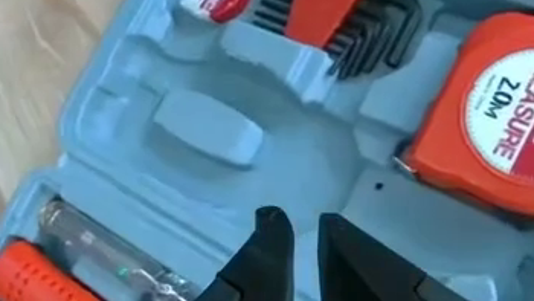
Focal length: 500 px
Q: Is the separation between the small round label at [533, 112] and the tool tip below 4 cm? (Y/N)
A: N
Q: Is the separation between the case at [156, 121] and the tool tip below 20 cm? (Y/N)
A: Y
